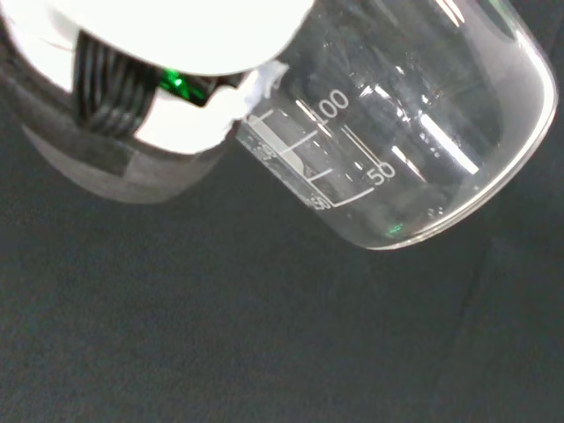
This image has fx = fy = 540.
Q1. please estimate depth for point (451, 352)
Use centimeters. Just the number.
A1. 35

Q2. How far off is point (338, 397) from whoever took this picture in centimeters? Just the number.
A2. 31

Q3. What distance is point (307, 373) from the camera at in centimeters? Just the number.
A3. 30

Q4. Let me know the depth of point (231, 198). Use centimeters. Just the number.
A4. 28

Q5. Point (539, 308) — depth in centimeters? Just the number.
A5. 38

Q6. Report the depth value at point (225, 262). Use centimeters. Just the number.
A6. 28

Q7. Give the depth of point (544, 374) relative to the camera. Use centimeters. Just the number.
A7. 38

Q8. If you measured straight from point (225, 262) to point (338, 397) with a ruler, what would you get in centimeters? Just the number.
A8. 11

